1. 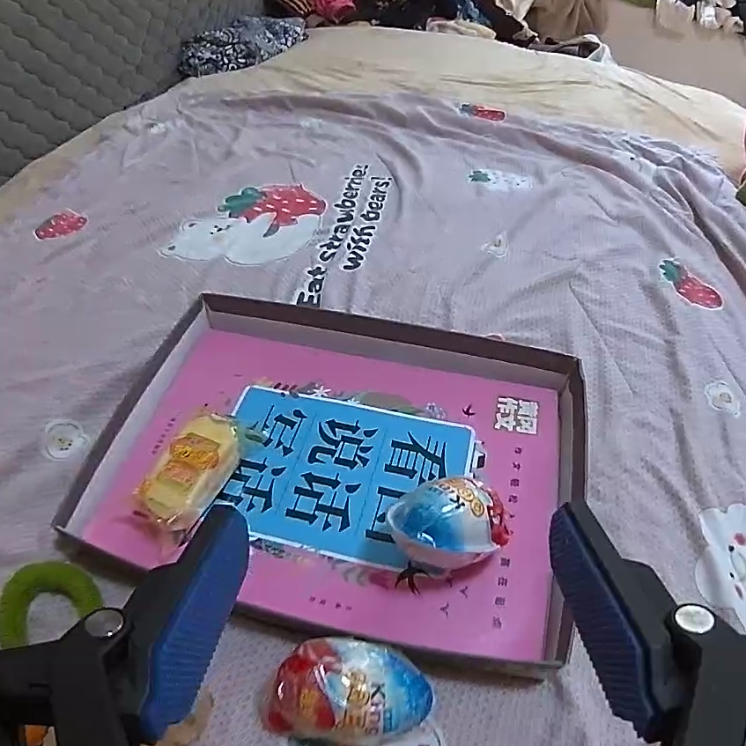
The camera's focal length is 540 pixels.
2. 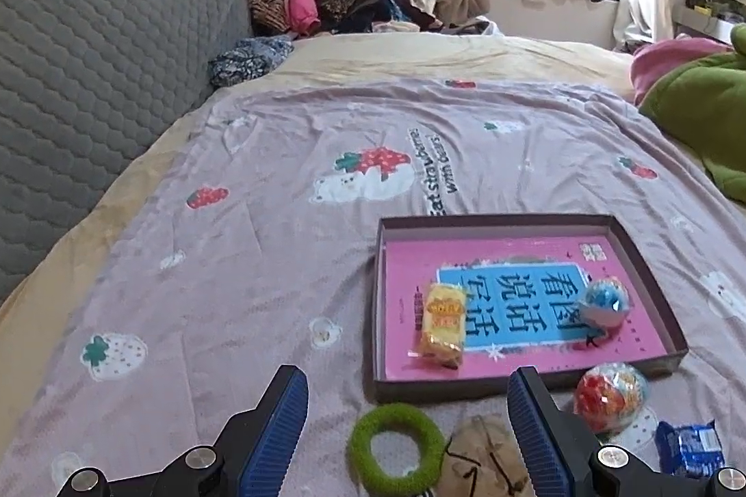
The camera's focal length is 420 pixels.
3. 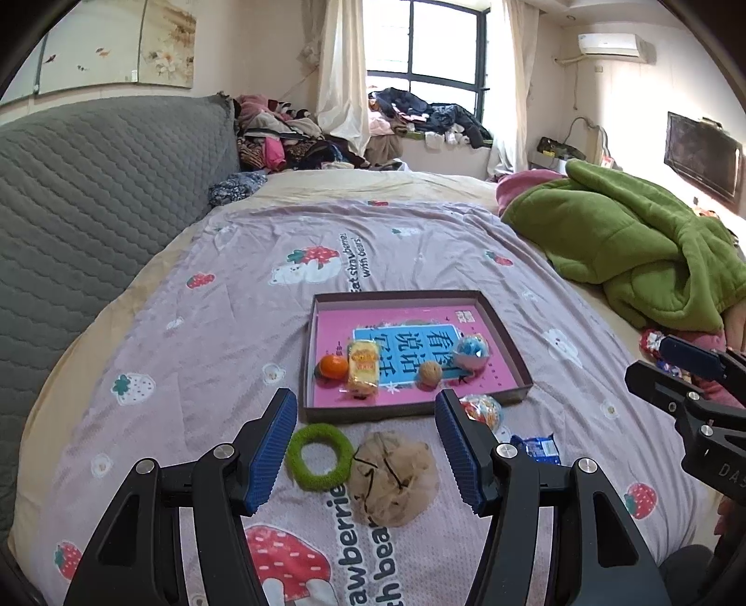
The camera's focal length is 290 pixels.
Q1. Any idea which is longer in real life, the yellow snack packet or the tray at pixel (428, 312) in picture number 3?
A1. the tray

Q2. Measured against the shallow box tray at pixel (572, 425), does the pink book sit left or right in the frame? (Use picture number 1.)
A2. left

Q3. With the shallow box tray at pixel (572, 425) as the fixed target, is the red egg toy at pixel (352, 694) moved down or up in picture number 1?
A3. up

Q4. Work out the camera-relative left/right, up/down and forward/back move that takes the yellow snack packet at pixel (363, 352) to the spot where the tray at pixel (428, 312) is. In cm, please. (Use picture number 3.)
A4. 11.1 centimetres to the right / 5.7 centimetres up / 10.7 centimetres forward

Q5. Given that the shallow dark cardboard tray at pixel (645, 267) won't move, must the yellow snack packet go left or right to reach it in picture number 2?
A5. right

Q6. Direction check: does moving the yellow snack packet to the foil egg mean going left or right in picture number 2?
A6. right

